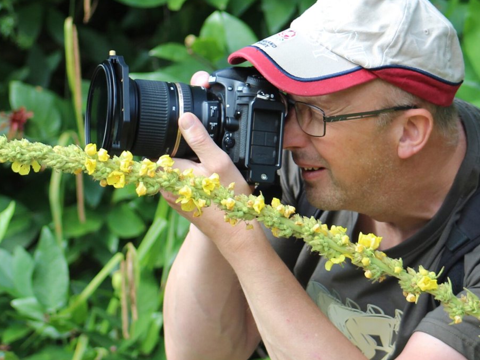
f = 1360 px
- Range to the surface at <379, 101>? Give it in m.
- 1.49 meters
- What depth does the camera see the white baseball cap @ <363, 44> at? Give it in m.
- 1.47 meters
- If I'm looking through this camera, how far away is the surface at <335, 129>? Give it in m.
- 1.49 meters
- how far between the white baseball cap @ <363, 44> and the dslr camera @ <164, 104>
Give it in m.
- 0.22 meters
